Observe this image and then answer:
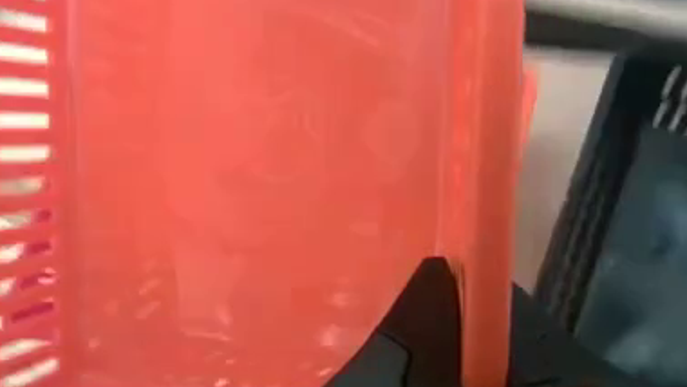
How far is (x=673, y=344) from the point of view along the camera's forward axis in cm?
24.7

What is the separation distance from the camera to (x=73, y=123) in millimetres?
185

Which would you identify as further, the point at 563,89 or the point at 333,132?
the point at 563,89

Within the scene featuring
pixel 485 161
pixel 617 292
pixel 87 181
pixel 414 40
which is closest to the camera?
pixel 485 161

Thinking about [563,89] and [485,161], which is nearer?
[485,161]

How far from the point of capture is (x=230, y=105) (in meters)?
0.174

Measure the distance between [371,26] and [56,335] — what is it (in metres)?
0.132

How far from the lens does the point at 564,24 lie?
1.028ft

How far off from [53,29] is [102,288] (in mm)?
80

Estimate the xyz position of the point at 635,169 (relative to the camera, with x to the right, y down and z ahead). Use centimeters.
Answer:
(13.9, -1.2, 26.7)

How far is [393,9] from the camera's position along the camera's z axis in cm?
15.9

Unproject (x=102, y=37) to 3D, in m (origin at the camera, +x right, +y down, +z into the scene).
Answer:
(-0.073, -0.047, 0.181)

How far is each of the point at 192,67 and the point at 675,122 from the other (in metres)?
0.207

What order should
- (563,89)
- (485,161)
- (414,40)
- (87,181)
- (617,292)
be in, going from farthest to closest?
1. (563,89)
2. (617,292)
3. (87,181)
4. (414,40)
5. (485,161)

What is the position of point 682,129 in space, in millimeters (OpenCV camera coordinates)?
(155, -29, 256)

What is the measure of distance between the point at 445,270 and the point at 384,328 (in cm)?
2.5

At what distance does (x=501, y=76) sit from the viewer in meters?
0.063

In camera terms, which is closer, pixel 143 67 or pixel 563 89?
pixel 143 67

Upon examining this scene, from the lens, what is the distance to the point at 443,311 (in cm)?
7.9

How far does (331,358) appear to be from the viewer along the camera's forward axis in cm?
16.9

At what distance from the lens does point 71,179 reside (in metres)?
0.186

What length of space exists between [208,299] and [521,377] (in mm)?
131

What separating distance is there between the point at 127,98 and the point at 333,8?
2.71 inches
